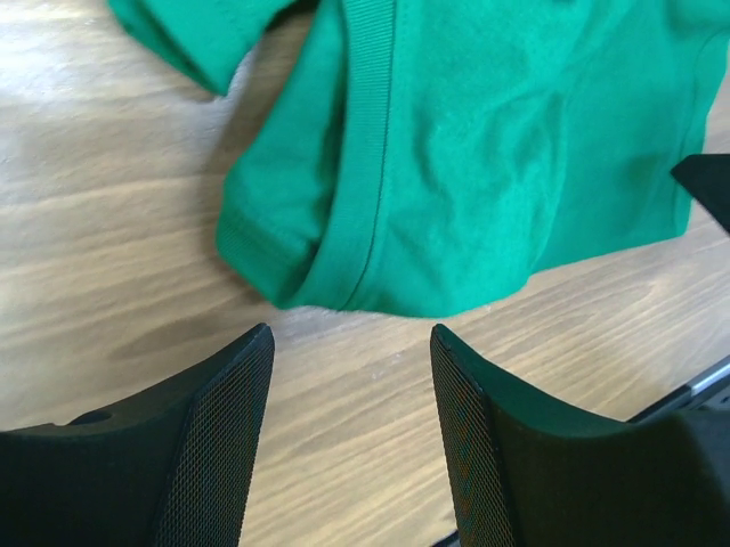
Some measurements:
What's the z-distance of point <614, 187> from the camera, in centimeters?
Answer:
25.9 centimeters
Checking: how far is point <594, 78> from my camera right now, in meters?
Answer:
0.227 meters
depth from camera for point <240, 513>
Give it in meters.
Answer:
0.111 meters
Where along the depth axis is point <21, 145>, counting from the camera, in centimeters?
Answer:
12.3 centimeters
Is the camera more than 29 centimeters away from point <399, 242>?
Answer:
nope
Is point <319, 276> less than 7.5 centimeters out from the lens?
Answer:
nope
